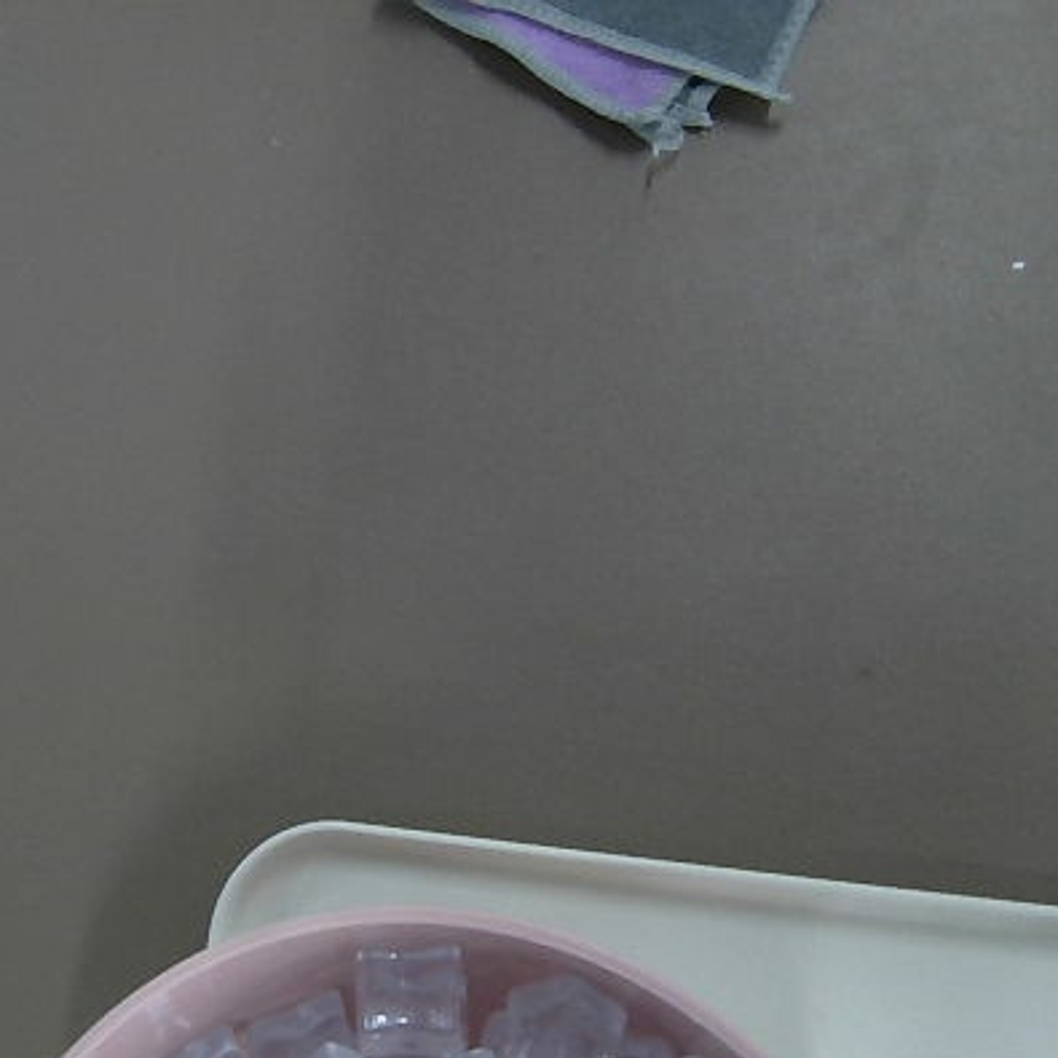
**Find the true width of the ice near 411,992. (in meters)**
approx. 0.025 meters

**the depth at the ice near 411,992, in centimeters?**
approx. 28.4 centimeters

